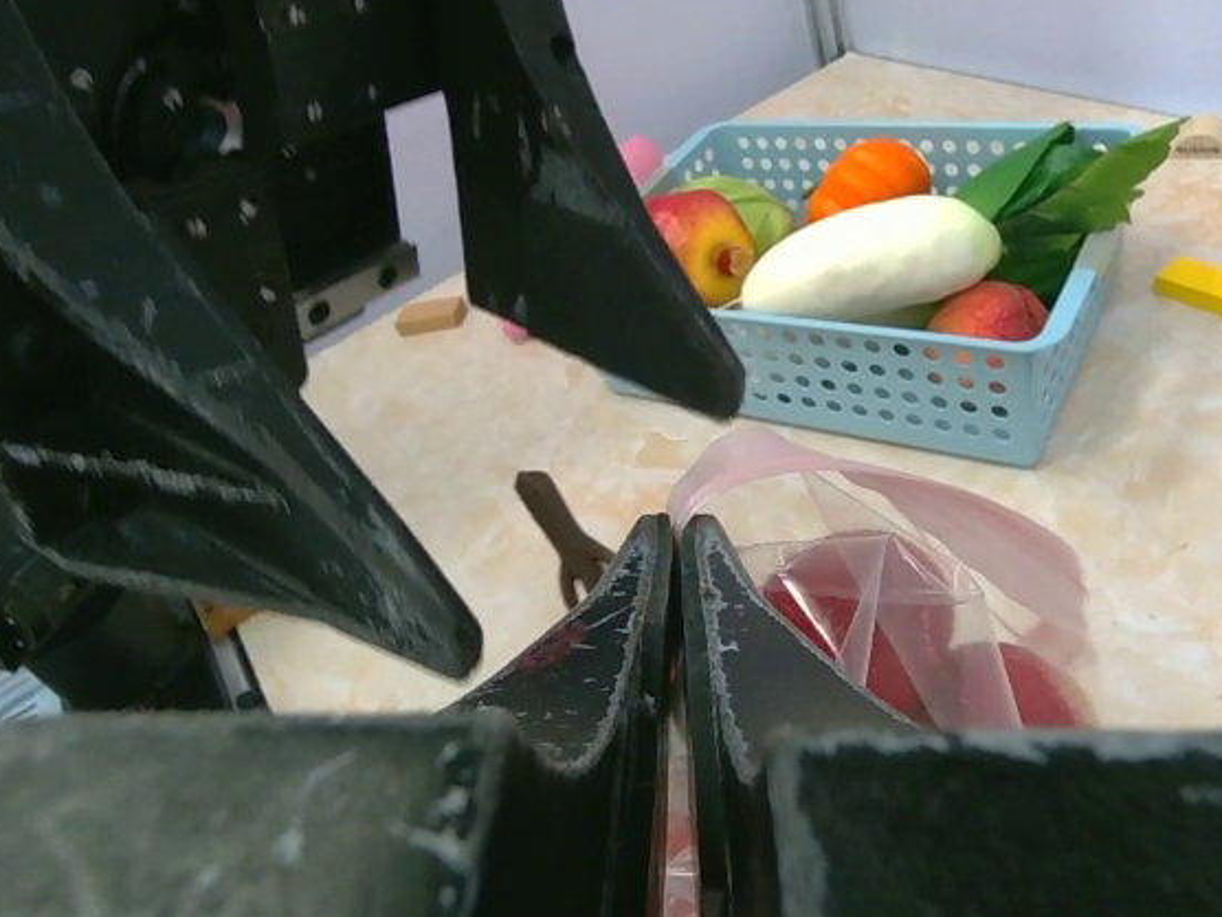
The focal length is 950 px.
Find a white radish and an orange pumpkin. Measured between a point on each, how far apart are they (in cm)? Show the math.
White radish: at (895, 253), depth ≈ 45.8 cm
Orange pumpkin: at (878, 172), depth ≈ 54.7 cm
Gap across the image ≈ 6.1 cm
Depth gap = 54.7 - 45.8 = 8.9 cm
Total distance = √(gap across the image² + depth gap²) = √(6.1² + 8.9²) = 10.8 cm
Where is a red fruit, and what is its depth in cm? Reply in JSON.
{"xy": [994, 311], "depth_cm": 46.4}
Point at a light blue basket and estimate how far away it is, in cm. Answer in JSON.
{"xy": [954, 396], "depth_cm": 45.4}
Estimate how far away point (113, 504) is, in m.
0.156
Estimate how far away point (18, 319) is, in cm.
13.8
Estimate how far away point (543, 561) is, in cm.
50.7
